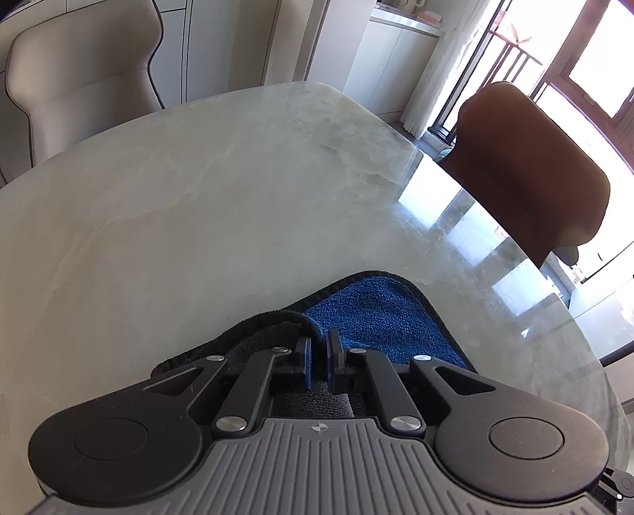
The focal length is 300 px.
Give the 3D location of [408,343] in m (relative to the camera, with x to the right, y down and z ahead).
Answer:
(0.068, 0.058, 0.212)

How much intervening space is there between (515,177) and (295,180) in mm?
598

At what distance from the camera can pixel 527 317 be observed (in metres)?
0.267

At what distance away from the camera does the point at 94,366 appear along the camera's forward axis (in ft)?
0.477

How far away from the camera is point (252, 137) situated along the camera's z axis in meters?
0.304

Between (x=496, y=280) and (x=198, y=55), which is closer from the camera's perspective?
(x=496, y=280)

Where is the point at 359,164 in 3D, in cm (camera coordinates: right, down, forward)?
(4.7, -11.7, 32.3)

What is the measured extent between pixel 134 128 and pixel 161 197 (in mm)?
135

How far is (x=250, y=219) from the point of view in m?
0.241

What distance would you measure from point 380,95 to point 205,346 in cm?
188.4

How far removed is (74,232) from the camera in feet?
0.618

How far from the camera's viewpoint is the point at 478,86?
155.3cm

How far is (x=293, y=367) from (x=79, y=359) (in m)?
0.161

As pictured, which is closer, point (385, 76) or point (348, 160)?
point (348, 160)

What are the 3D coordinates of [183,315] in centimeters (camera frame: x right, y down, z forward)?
(-9.1, 3.3, 18.4)

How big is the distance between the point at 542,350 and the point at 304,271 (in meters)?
0.274

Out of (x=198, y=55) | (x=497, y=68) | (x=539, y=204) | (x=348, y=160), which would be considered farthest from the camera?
(x=497, y=68)

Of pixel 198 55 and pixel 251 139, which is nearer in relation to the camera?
pixel 251 139

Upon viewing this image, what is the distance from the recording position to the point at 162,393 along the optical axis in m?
0.070

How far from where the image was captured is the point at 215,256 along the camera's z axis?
21.5 cm

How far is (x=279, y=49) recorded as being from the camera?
967mm

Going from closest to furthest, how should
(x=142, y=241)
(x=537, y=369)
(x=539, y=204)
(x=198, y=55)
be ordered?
(x=142, y=241)
(x=537, y=369)
(x=539, y=204)
(x=198, y=55)

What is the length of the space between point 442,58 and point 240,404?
7.021ft
